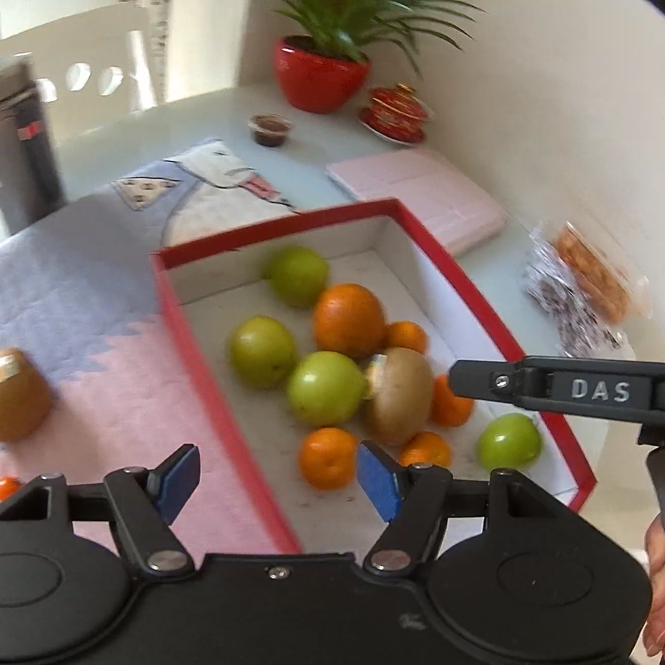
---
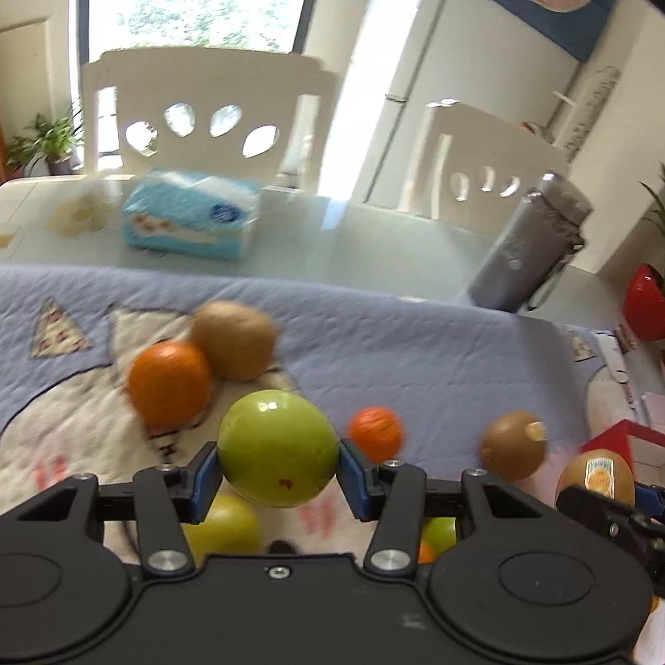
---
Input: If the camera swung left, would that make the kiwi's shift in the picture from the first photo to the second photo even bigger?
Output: No
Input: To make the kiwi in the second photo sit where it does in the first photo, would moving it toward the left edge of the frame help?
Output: No
